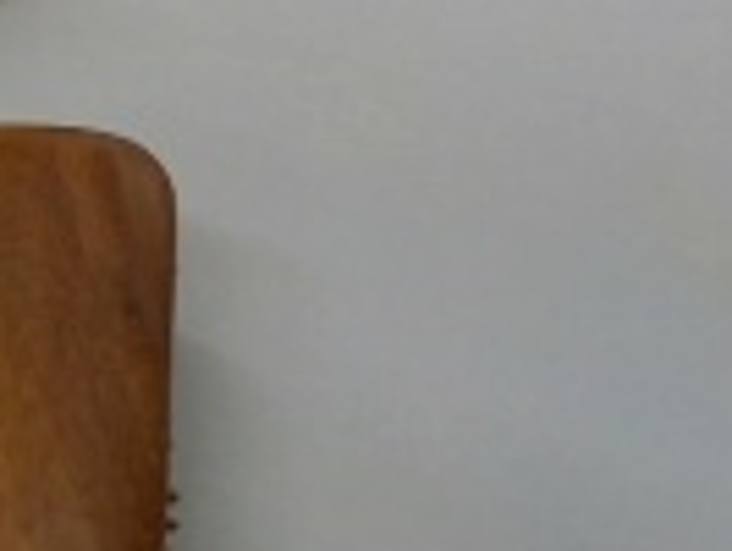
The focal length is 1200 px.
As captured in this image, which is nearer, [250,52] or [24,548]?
[24,548]

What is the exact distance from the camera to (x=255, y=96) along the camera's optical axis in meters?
0.37

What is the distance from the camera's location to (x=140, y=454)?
21.8cm

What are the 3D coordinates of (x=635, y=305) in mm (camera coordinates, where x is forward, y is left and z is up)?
(308, -66, -8)

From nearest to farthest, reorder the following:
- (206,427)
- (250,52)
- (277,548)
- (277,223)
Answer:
1. (277,548)
2. (206,427)
3. (277,223)
4. (250,52)

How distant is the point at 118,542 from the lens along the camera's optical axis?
0.676ft

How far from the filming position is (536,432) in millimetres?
276

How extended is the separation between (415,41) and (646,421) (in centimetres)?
16.4

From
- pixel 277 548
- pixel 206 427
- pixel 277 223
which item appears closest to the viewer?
pixel 277 548

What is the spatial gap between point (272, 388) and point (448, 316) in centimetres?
5.0

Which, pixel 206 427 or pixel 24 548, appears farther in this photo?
pixel 206 427

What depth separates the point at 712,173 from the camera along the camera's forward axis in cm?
35.0

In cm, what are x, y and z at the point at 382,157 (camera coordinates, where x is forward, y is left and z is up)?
(34.8, -0.4, 3.4)

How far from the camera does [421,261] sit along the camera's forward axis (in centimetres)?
31.6

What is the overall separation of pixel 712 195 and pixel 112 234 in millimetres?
177

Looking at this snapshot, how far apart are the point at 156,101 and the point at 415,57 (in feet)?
0.28

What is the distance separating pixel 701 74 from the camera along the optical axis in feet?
1.27

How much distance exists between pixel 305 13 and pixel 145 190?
163 mm

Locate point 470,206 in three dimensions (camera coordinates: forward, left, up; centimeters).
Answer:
(33.4, -2.8, 1.9)

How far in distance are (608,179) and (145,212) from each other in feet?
0.48

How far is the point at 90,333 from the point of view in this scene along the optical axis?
23.1 centimetres

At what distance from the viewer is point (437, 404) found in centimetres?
28.1
